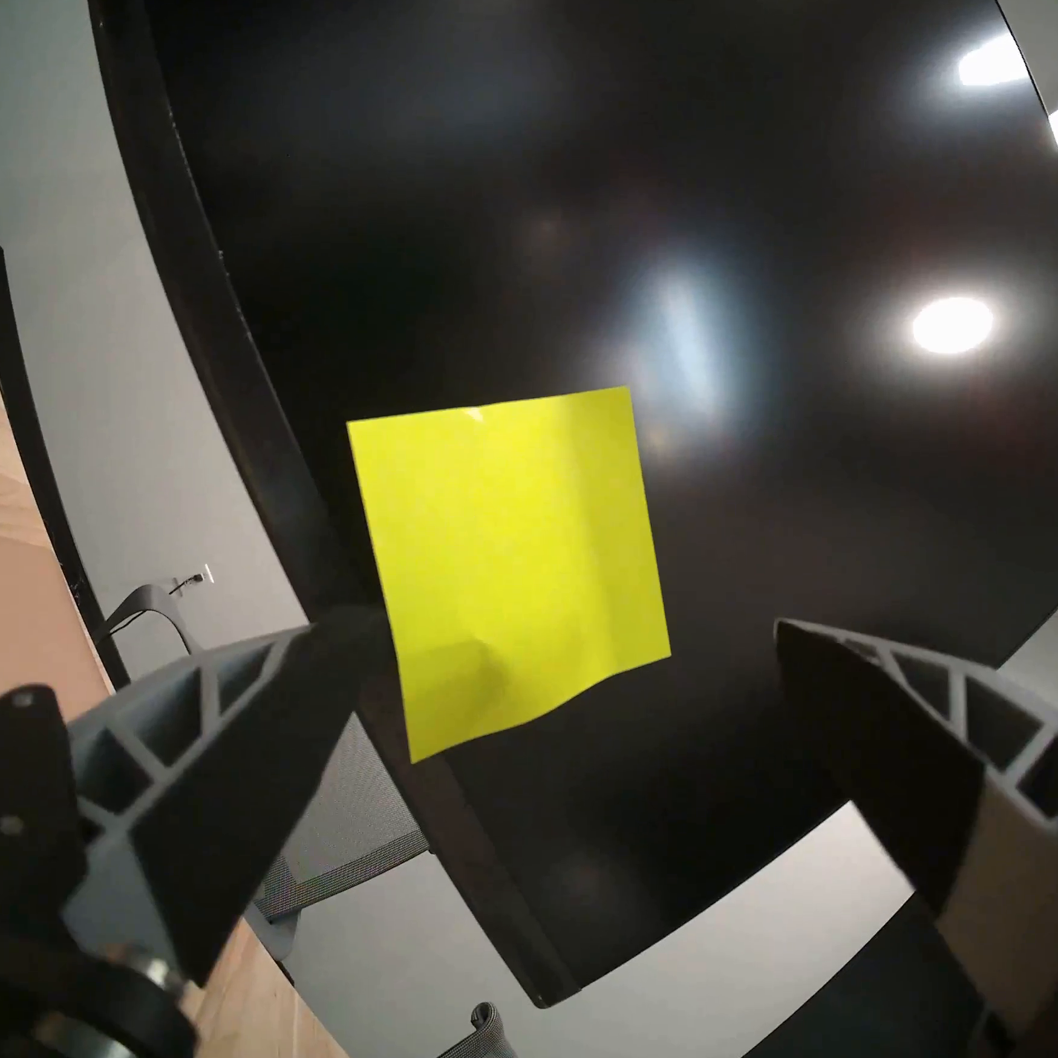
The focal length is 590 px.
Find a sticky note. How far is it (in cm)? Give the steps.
Location: (506, 513)
Edge pixels: (487, 405), (546, 711)
Span in the image = √((546 − 487)² + (711 − 405)²) = 312 px
True span ≈ 7.7 cm
Distance = focal length × true span / span in the image = 590 × 7.7 / 312 = 14.6 cm
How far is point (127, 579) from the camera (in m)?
1.937
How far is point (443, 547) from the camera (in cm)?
12.7
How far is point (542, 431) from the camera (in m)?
0.146
